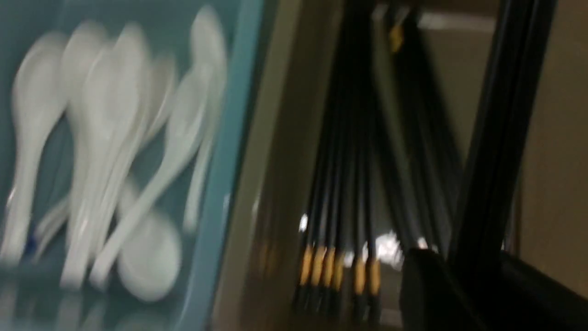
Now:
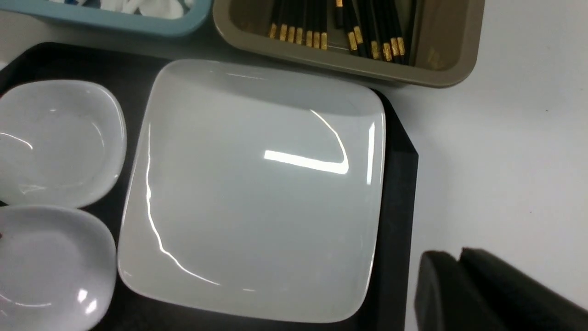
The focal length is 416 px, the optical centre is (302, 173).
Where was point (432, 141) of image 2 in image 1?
out of view
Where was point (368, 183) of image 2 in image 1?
out of view
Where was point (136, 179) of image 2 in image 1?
out of view
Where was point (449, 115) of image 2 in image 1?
out of view
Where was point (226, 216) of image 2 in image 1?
out of view
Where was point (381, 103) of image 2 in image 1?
out of view
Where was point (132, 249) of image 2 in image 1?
out of view
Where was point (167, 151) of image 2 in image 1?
out of view
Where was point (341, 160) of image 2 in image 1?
out of view
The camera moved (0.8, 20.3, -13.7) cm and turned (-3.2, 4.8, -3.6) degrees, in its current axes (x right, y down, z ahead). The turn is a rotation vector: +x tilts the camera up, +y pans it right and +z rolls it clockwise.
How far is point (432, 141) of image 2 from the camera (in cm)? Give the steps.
Match in image 1: out of view, so can't triangulate
Estimated depth ≈ 43.7 cm
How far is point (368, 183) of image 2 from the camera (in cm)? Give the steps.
Match in image 1: out of view, so can't triangulate
Estimated depth ≈ 39.7 cm
